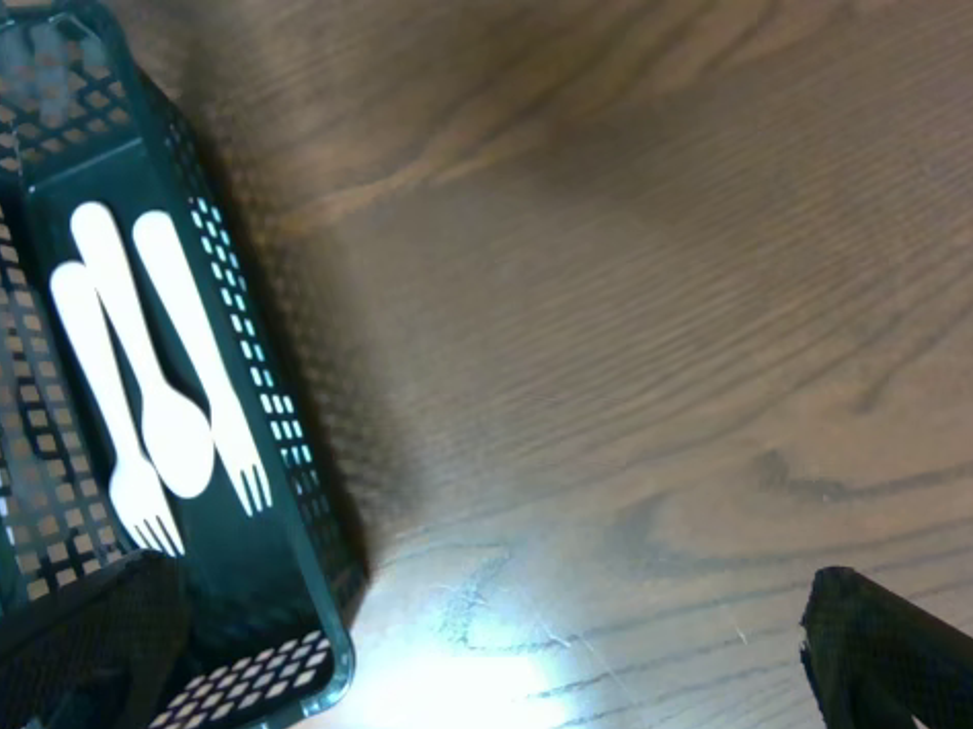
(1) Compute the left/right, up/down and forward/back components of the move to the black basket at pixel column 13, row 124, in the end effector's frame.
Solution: 8.7 inches to the left, then 1.8 inches up, then 9.8 inches forward
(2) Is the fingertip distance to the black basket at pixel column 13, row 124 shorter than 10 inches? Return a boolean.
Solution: false
